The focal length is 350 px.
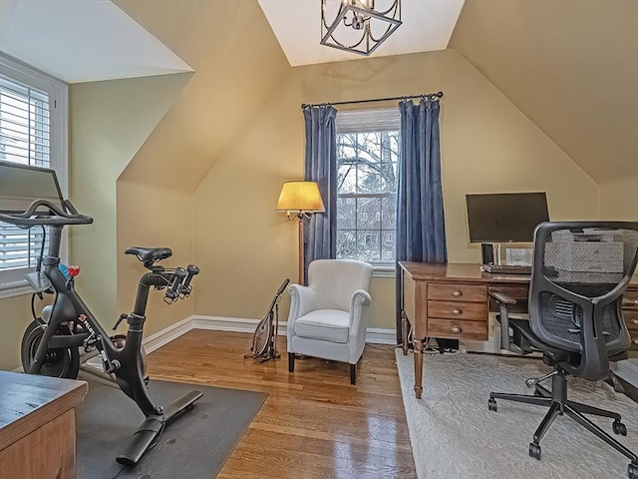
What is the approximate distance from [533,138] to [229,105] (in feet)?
9.34

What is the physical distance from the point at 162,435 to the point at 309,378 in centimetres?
110

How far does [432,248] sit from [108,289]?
2.84 metres

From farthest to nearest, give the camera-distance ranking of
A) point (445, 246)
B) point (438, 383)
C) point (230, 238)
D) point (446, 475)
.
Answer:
point (230, 238)
point (445, 246)
point (438, 383)
point (446, 475)

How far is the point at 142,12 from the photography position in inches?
79.0

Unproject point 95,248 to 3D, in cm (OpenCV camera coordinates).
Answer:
(-185, 8, 291)

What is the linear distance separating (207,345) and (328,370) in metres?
1.29

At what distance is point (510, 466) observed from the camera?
5.60 ft

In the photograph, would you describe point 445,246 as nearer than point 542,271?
No

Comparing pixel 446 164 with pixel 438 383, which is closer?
pixel 438 383

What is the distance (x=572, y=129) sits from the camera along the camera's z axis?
9.14 feet

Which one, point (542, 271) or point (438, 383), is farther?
point (438, 383)

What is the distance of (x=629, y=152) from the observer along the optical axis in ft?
8.10

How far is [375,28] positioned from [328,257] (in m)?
2.10

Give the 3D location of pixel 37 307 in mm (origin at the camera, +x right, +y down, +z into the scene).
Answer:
(-2145, 520, 2676)

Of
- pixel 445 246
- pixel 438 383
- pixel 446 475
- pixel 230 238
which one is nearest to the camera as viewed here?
pixel 446 475

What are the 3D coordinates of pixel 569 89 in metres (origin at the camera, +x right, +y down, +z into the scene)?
(1.75, -1.05, 2.46)

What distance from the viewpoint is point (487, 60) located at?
3.03 meters

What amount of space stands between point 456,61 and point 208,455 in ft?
12.2

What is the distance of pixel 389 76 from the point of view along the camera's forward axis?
3469mm

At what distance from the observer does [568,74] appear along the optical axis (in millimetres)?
2357

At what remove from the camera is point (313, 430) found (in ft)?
6.70

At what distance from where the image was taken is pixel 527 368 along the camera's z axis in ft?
9.40
